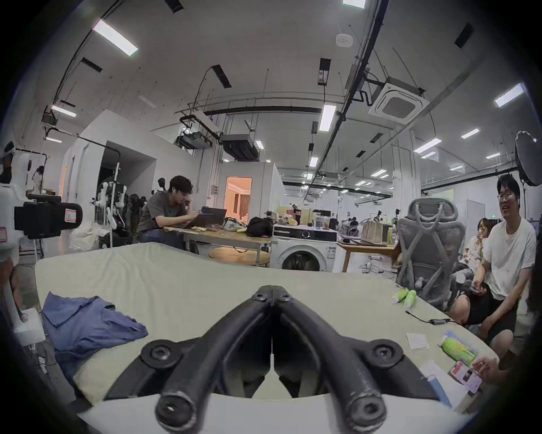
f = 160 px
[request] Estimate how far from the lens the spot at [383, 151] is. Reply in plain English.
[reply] About 5.95 metres.
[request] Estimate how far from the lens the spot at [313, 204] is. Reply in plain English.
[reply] About 8.09 metres.
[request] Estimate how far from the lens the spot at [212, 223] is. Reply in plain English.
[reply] About 1.58 metres.
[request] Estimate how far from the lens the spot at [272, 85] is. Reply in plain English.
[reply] About 4.19 metres.
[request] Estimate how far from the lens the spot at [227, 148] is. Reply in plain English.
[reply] About 5.47 metres.
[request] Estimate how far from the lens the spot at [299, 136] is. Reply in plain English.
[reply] About 7.37 metres.
